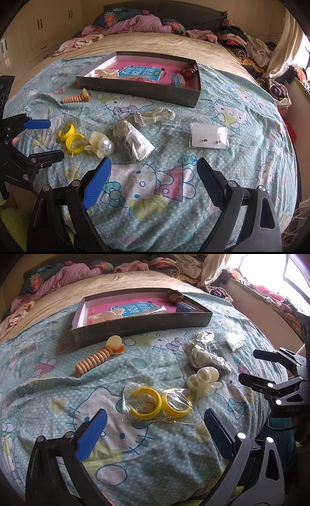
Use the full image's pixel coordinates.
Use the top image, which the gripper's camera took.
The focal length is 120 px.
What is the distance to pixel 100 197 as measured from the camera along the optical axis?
0.12 meters

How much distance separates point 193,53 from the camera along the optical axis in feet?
1.81

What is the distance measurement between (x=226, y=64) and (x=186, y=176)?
2.215ft

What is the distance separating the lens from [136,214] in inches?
4.49

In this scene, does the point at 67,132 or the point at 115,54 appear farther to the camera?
the point at 115,54

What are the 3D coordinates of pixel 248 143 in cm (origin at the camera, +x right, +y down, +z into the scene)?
(18.4, 3.2, 17.6)

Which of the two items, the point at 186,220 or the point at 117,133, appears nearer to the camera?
the point at 186,220

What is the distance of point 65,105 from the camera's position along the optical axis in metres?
0.21

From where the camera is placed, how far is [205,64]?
1.444 ft

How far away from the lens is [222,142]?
0.572 ft

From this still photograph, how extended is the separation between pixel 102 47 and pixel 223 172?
0.83 m

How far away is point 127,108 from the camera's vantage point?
22.0cm

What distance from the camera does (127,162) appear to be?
0.16 meters

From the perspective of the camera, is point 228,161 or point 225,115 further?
point 225,115

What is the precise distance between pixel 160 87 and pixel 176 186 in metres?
0.17

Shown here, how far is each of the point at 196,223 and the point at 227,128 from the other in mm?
168

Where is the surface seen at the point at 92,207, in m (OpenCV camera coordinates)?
(-0.081, 0.106, 0.115)
